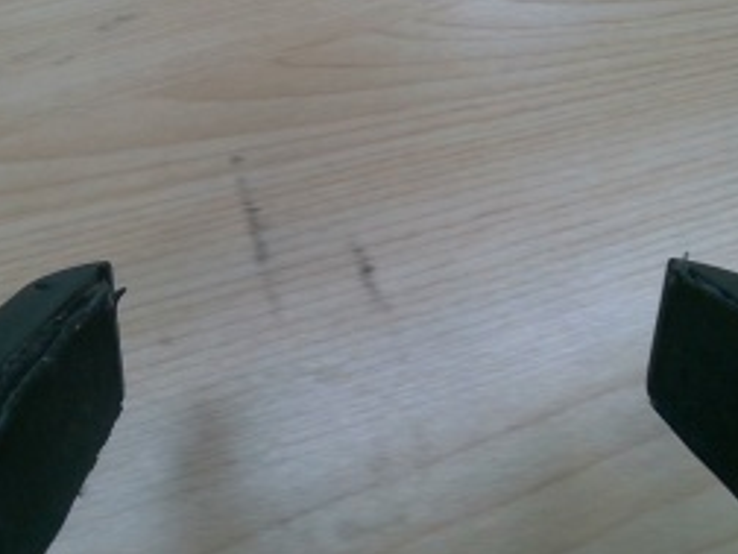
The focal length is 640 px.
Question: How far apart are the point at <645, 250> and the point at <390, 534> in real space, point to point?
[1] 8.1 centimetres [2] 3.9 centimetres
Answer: 1

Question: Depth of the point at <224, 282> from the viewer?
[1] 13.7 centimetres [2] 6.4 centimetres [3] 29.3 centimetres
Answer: 1

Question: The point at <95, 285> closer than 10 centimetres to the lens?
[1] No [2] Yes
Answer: 2

